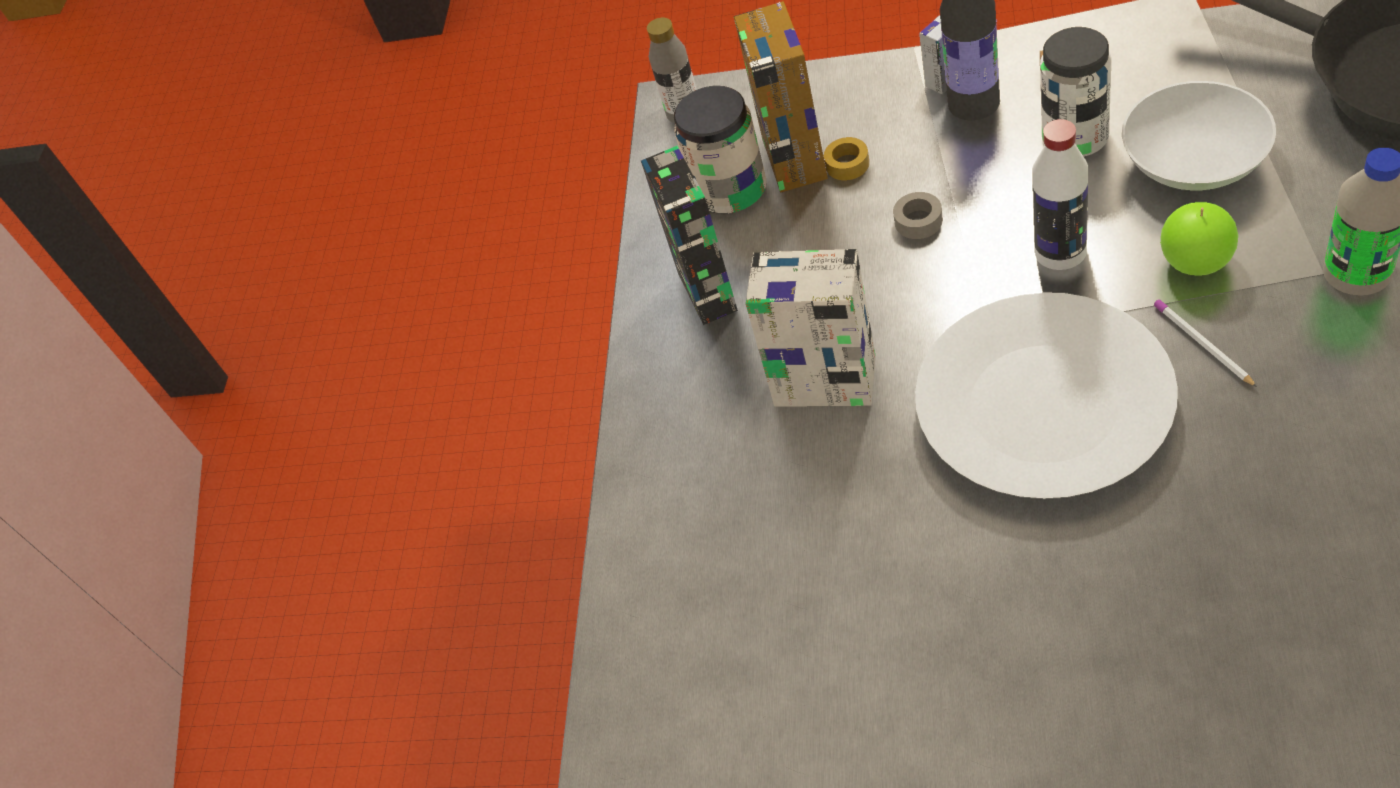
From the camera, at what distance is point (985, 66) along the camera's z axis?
5.107 feet

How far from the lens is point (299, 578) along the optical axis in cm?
232.8

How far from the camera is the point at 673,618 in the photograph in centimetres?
131.0

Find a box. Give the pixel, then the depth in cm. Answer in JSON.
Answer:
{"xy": [781, 96], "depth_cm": 150.3}

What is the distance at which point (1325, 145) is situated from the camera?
4.876 feet

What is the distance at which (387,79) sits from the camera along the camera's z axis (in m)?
3.091

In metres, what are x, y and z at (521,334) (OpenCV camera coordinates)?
(-0.325, -0.108, 2.552)

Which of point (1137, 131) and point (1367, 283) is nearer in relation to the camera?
point (1367, 283)

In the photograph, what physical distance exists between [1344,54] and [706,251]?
29.66 inches

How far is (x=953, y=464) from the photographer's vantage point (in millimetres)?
1317

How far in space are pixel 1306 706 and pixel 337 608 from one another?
5.160 feet

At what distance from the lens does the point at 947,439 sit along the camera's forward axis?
4.410 ft

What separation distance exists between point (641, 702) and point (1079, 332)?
1.851 ft

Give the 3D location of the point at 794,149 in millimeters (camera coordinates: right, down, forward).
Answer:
(106, -273, 1564)

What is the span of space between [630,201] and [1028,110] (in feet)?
1.548

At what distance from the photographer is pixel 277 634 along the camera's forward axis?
227.0cm

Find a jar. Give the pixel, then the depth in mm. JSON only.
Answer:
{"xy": [1077, 85], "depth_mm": 1459}

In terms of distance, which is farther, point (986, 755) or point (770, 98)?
point (770, 98)

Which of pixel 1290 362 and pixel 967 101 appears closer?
pixel 1290 362
